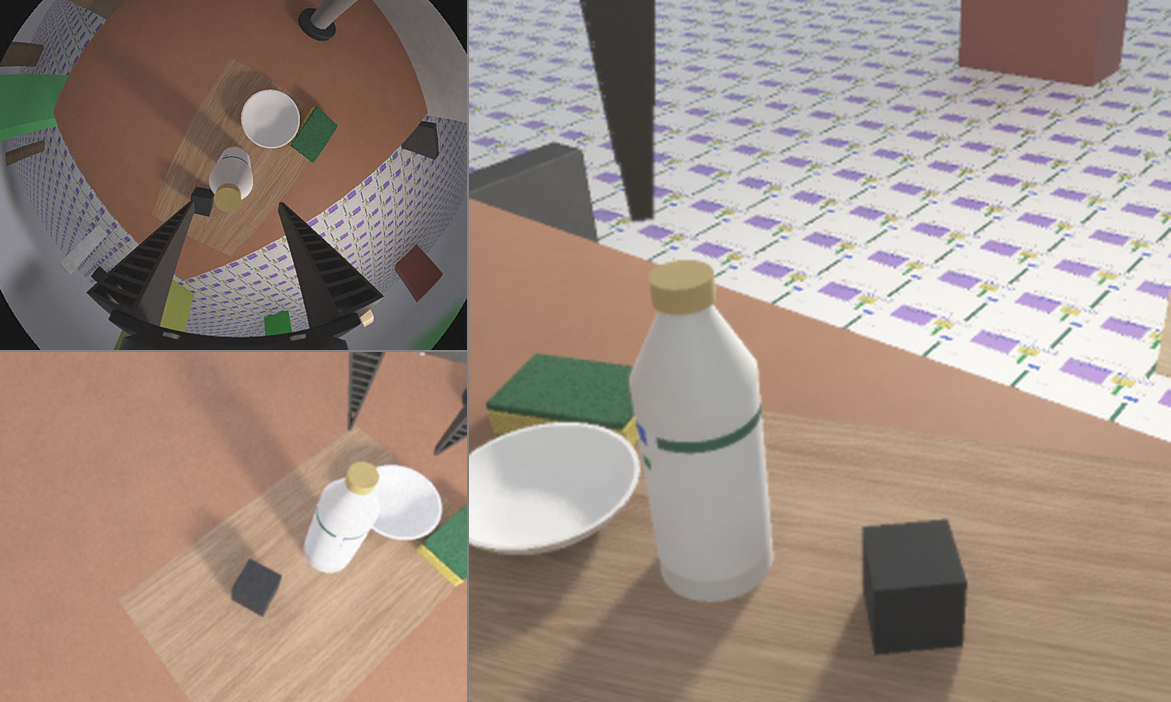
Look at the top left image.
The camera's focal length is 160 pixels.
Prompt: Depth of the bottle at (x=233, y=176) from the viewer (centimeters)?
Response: Looks like 19.8 cm.

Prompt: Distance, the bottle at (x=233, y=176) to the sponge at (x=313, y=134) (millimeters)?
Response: Approximately 204 mm.

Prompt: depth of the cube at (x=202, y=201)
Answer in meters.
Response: I'd estimate 0.332 m.

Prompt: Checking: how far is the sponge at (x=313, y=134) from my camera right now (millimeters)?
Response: 291 mm or so.

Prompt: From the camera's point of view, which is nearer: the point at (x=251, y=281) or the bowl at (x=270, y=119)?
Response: The bowl at (x=270, y=119) is the nearer one.

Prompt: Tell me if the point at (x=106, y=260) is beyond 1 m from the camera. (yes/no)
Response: yes

